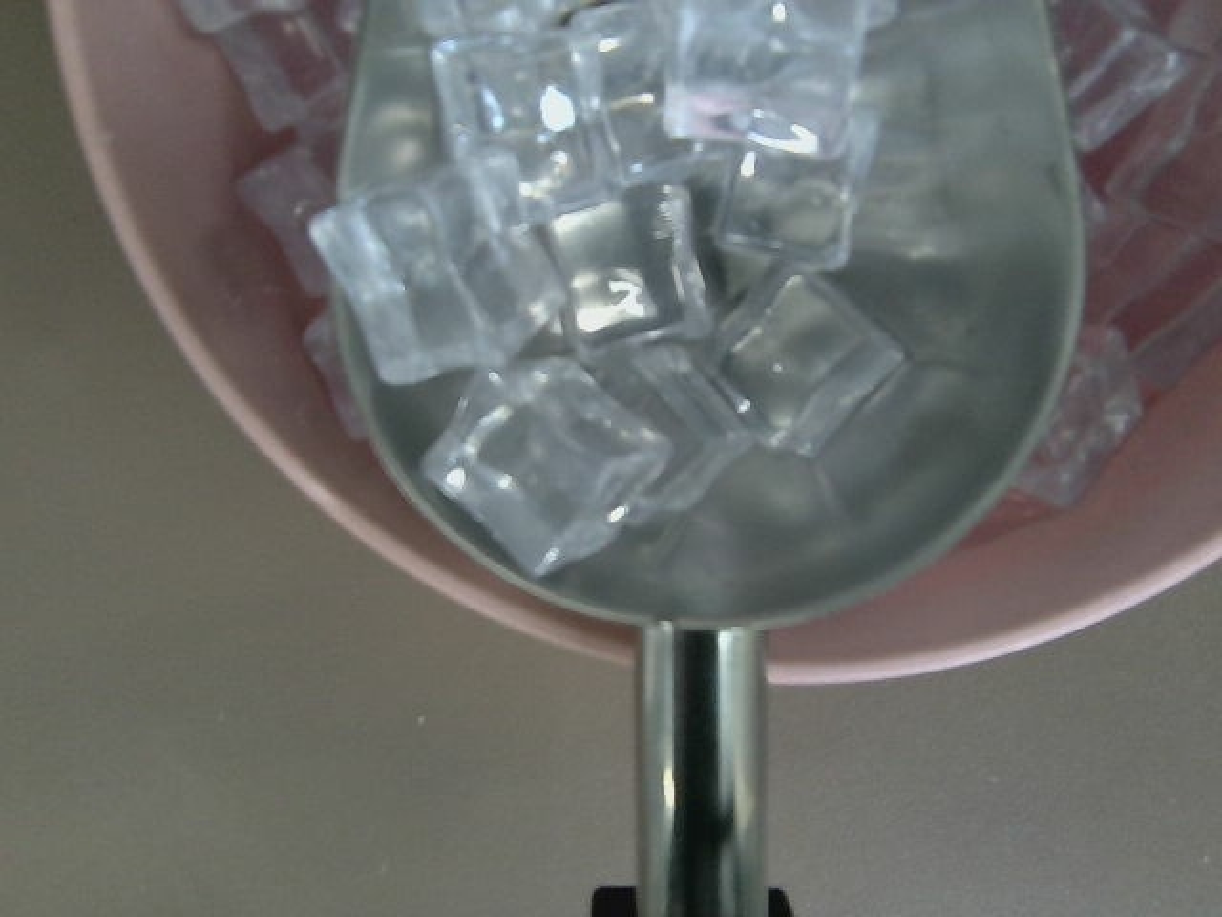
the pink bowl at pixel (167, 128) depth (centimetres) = 16
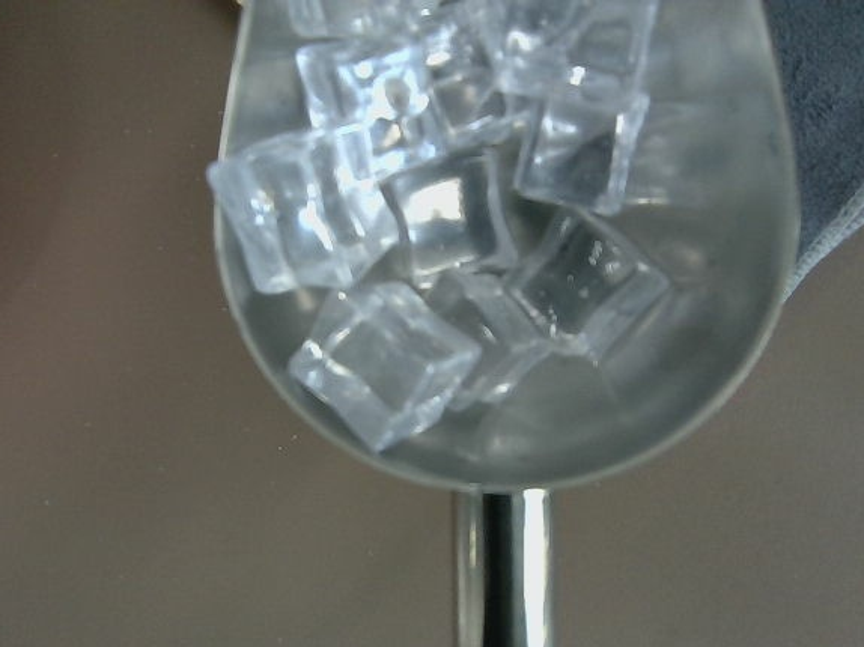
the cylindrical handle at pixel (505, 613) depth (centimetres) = 11
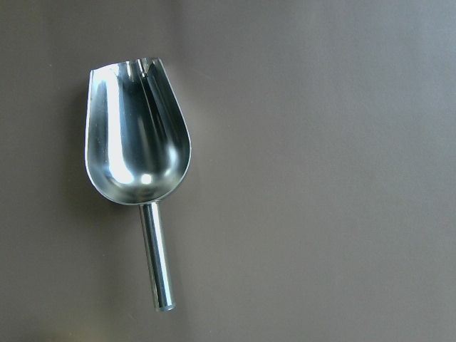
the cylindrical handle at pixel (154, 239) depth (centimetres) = 31
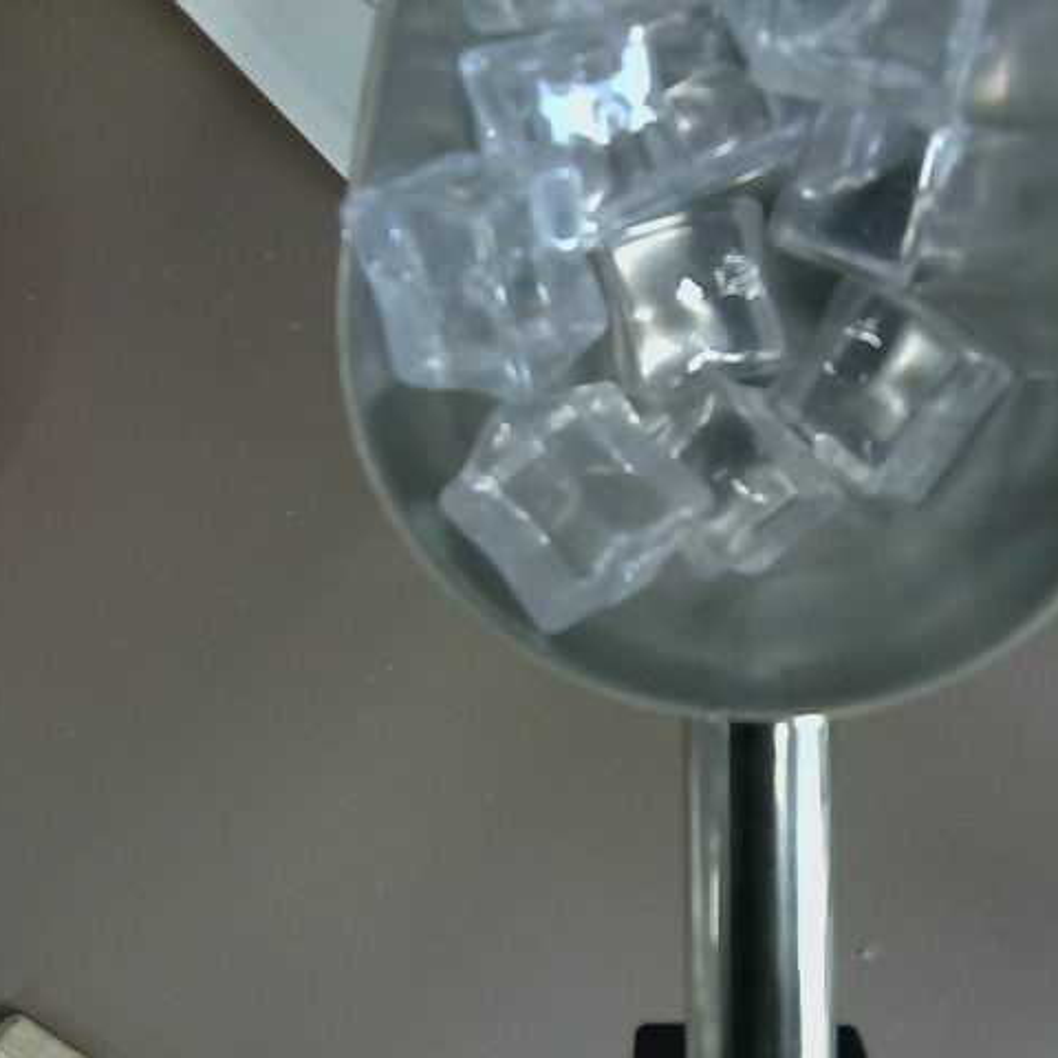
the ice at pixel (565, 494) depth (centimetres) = 16
